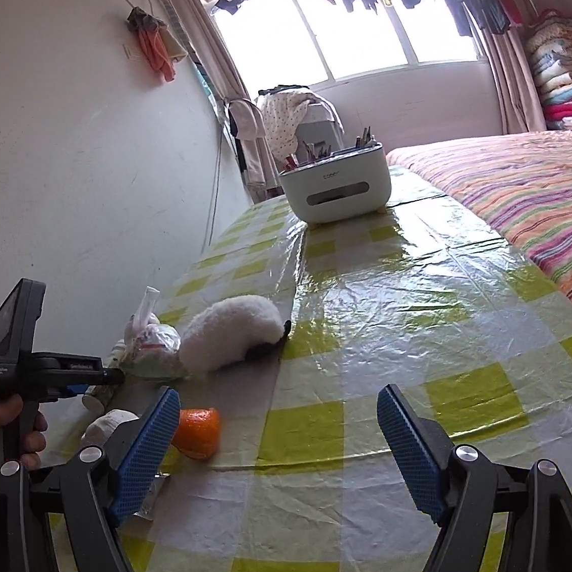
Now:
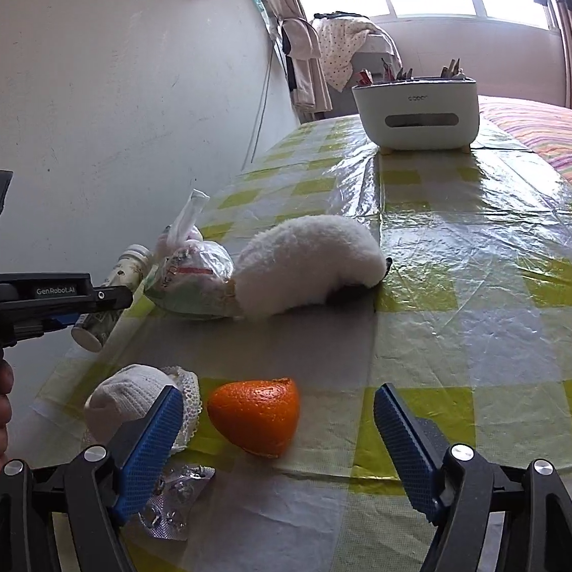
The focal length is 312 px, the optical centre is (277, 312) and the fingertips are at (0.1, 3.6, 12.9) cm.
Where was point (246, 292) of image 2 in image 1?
[187, 357]
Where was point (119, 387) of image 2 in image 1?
[105, 421]
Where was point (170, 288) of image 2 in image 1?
[137, 360]
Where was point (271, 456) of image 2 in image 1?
[201, 456]
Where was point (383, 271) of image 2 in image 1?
[281, 331]
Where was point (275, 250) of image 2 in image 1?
[204, 326]
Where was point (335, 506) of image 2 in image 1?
[245, 485]
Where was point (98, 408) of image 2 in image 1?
[90, 436]
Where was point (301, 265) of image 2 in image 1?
[222, 334]
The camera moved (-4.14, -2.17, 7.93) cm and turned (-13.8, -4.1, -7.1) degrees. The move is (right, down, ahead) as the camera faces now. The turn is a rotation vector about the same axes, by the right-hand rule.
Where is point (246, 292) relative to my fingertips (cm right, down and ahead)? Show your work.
In image 1: (187, 357)
Lens distortion: too large to triangulate
Depth by eye: about 18.8 cm
Right of the camera = (x - centre x) * depth / focal length = (246 - 277) * 18.8 / 312 = -1.9 cm
Down from the camera = (y - centre y) * depth / focal length = (292 - 312) * 18.8 / 312 = -1.2 cm
Offset = (right, down, depth) - fingertips = (-1.9, -1.2, 18.8) - (0.1, 3.6, 12.9) = (-2.0, -4.8, 5.9) cm
Would the fingertips close on that exact spot? no
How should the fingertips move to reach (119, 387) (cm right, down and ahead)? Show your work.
In image 1: (105, 421)
Lens distortion: too large to triangulate
Depth by eye: about 13.7 cm
Right of the camera: about -7.8 cm
Down from the camera: about 3.7 cm
Offset = (right, down, depth) - fingertips = (-7.8, 3.7, 13.7) - (0.1, 3.6, 12.9) = (-7.9, 0.1, 0.8) cm
Would the fingertips close on that exact spot? no
